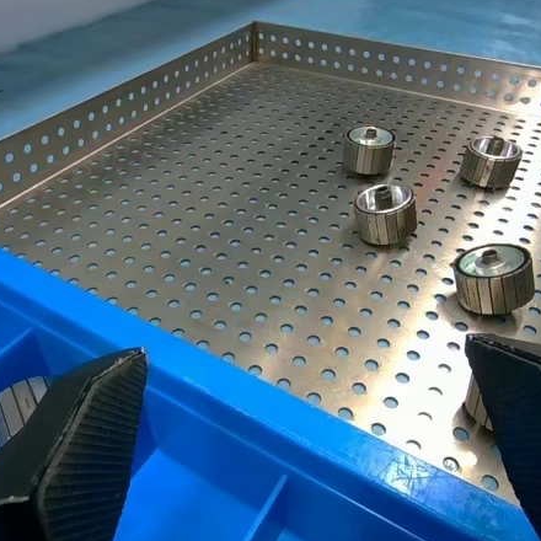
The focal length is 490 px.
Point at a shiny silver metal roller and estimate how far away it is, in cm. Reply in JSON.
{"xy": [370, 145], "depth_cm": 33.5}
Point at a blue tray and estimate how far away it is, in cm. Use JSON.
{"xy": [255, 487], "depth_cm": 15.8}
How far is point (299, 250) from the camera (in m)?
0.287
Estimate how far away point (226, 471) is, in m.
0.162
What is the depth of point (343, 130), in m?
0.405
